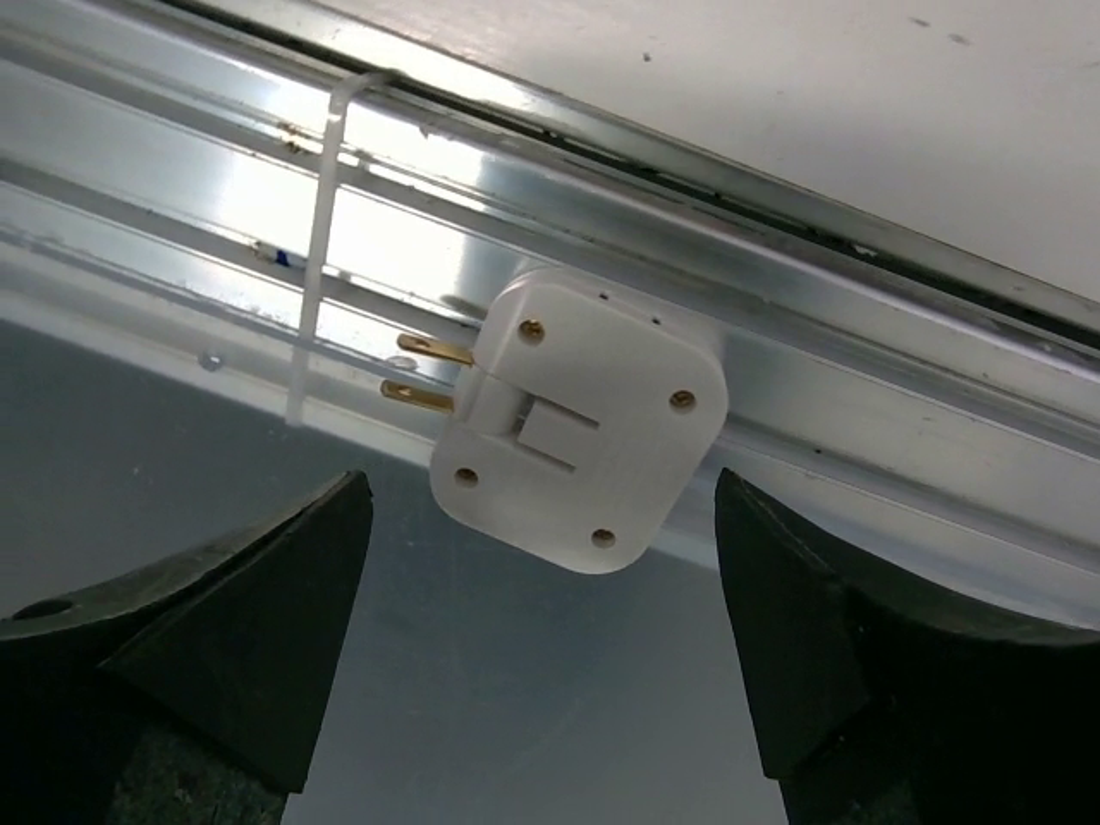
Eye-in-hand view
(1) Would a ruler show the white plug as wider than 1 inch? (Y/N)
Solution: Y
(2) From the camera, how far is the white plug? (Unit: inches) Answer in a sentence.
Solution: I'd estimate 5.9 inches.
